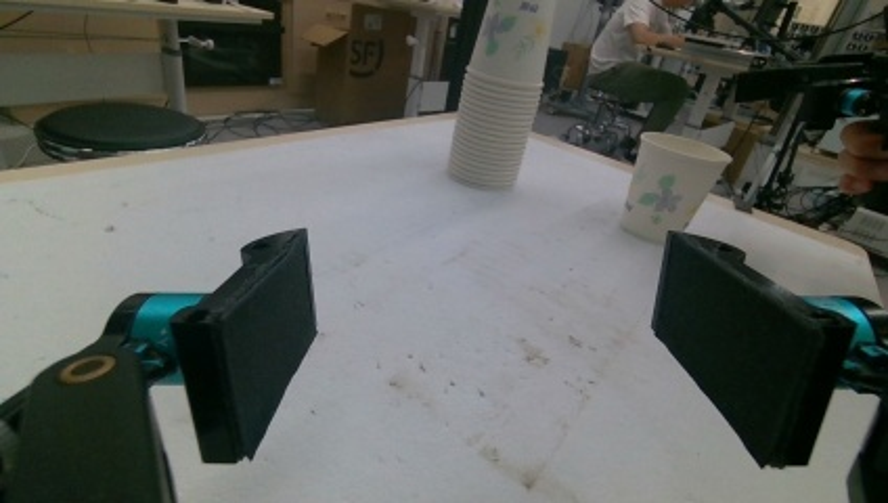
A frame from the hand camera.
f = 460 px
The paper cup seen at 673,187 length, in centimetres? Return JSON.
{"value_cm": 9.3}
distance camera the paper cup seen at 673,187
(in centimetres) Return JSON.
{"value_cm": 36.3}
